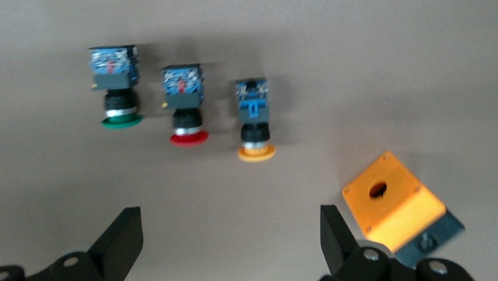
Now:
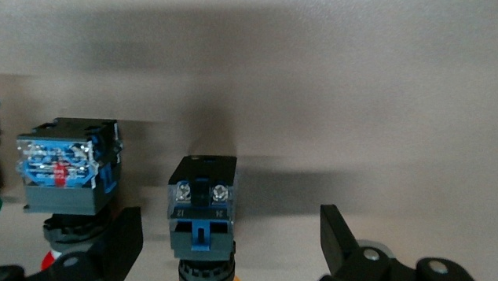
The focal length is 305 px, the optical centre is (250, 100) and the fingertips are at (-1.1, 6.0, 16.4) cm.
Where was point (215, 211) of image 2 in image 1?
[259, 95]
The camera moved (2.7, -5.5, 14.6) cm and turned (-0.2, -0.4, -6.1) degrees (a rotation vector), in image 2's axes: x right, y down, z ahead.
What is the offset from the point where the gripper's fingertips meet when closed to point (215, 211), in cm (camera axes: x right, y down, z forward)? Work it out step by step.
Same point in image 1: (259, 95)
Lens distortion: small
With the camera's turn undone = (259, 95) rotated by (0.2, 0.4, 6.1) degrees = (262, 95)
Shift in y = 95 - 211 = -116 px
Pixels from centre = 95 - 100 = -5 px
Depth = (focal length * move down - pixels from centre * move ahead) / shift = (305 * (-5.5) - (-5) * 14.6) / (-116) = (-1677.5 - (-73)) / (-116) = -1604.5 / (-116) = 13.8 cm
Right of the camera = (x - centre x) * depth / focal length = (215 - 250) * 13.8 / 305 = -1.6 cm
Down from the camera = (y - centre y) * depth / focal length = (211 - 100) * 13.8 / 305 = 5.0 cm
Offset = (right, down, depth) - fingertips = (-1.6, 5.0, 13.8) - (-1.1, 6.0, 16.4) = (-0.5, -1.0, -2.6) cm
Would the fingertips close on that exact spot? maybe
